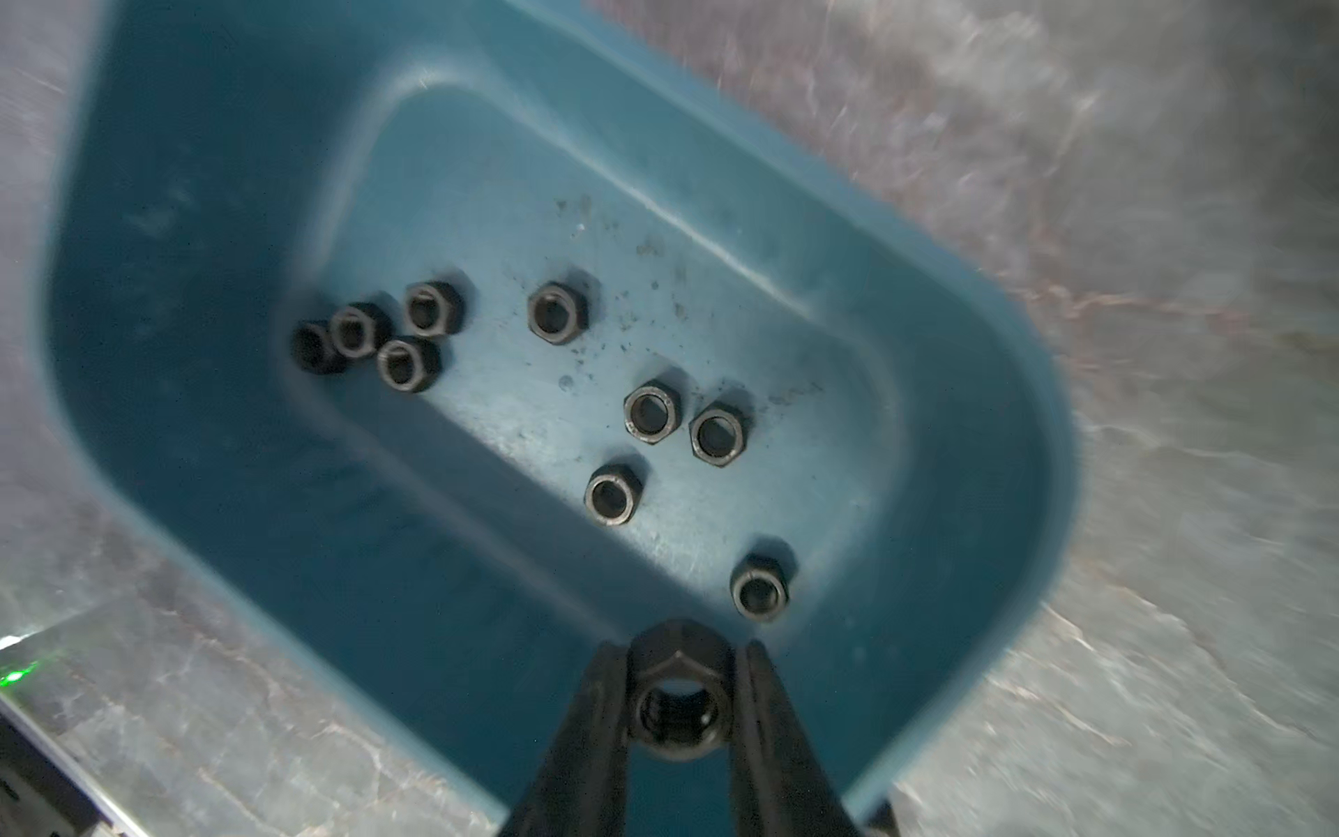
1. I need the width of the small black hexagonal metal nut @ [406, 358]. Use inches.
Approx. 0.9 in.
2. From the camera, how far is the small black hexagonal metal nut @ [406, 358] in inches?
Approx. 6.8 in.
